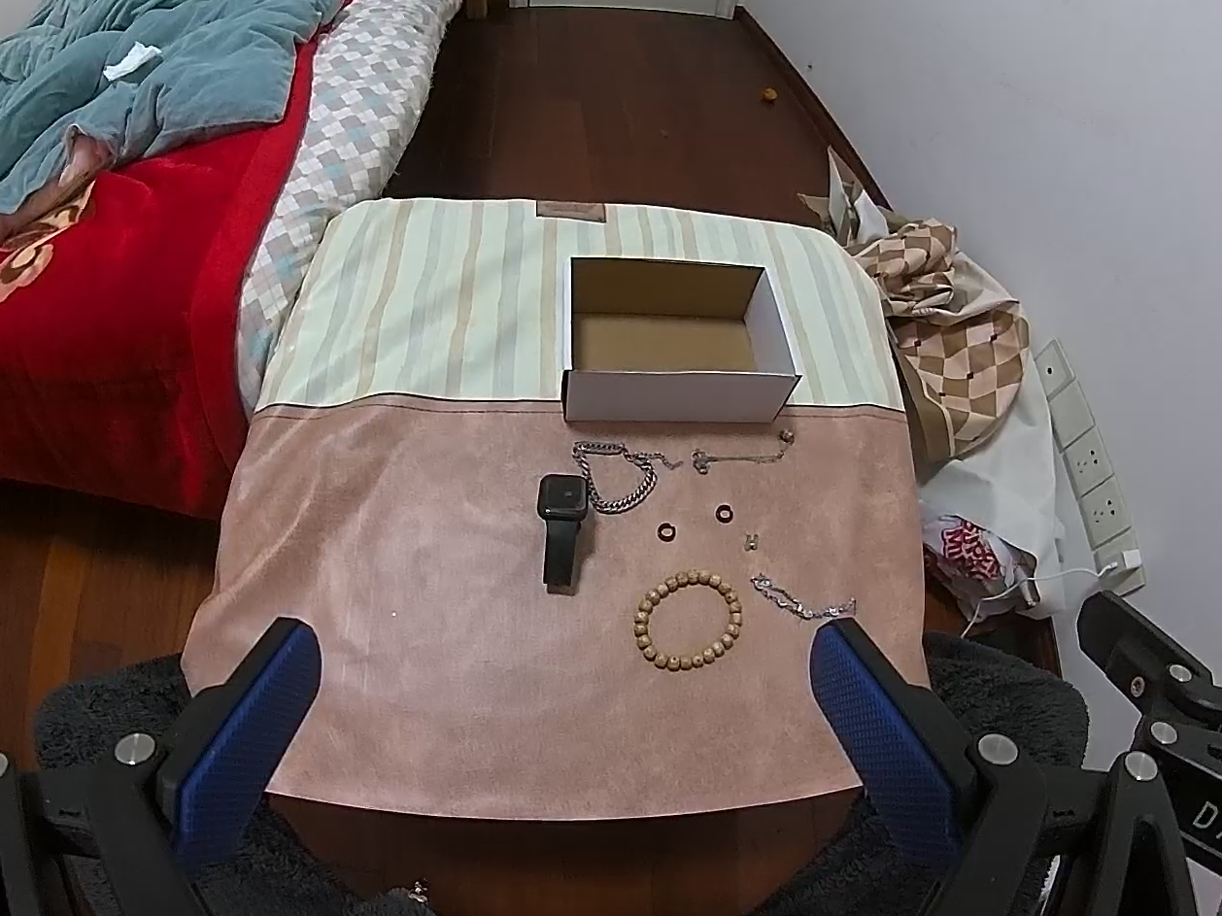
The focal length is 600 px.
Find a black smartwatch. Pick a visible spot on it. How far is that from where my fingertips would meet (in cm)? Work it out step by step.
Where the fingertips would meet: pixel (561, 602), depth: about 13.1 cm
Black smartwatch: pixel (560, 500), depth: about 40.5 cm
Ahead = object depth - fingertip depth = 40.5 - 13.1 = 27.4 cm
Right of the fingertips: about -0.1 cm
Down from the fingertips: about 0.2 cm
Straight-line distance = sqrt(ahead^2 + right^2 + down^2) = sqrt(27.4^2 + (-0.1)^2 + 0.2^2) = 27.4 cm
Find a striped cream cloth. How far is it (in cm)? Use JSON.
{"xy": [430, 298], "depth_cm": 54.7}
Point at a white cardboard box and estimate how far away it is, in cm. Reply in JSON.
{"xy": [662, 343], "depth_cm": 53.2}
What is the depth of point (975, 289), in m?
0.837
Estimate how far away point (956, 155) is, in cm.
95.8
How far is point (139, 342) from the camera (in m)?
0.487
